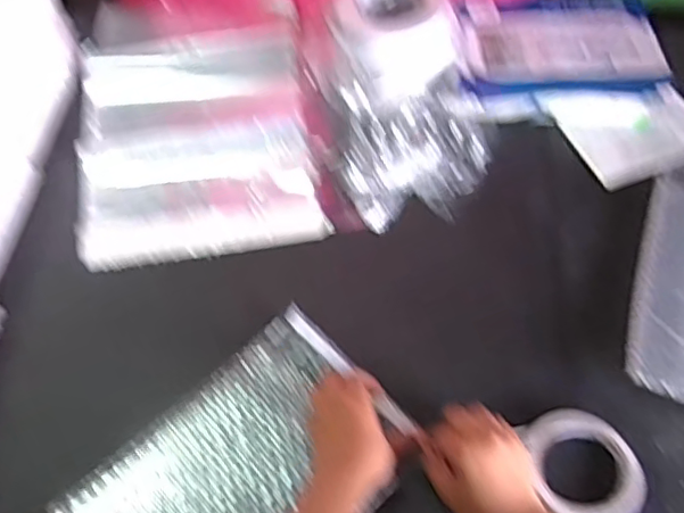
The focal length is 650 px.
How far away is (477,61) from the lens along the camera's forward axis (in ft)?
2.705

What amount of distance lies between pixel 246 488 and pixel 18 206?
1.361 ft

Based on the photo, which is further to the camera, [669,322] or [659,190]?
[659,190]

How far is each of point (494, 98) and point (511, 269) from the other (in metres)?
0.218

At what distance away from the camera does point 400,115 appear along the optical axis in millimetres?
735

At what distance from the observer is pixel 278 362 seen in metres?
0.642

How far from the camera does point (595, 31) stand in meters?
0.840

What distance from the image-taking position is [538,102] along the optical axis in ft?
2.699

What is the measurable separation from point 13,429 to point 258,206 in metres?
0.358

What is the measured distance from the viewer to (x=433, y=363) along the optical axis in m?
0.695

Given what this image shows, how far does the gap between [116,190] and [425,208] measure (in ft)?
1.164

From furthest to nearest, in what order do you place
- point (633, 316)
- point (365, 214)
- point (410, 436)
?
1. point (365, 214)
2. point (633, 316)
3. point (410, 436)

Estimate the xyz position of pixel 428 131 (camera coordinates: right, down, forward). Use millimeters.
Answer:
(87, -129, 738)

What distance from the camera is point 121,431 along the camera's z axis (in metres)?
0.679

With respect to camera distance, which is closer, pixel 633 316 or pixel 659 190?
pixel 633 316

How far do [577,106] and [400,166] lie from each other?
0.233m

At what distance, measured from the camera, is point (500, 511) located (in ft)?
1.658

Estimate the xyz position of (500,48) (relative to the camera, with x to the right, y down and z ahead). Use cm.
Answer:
(18.0, -24.0, 84.0)

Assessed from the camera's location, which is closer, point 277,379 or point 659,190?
point 277,379

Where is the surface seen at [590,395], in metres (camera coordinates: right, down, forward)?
(0.228, 0.134, 0.634)

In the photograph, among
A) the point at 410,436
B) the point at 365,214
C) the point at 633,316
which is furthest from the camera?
the point at 365,214

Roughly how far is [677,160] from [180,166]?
56.2 centimetres

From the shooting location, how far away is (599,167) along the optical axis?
803mm
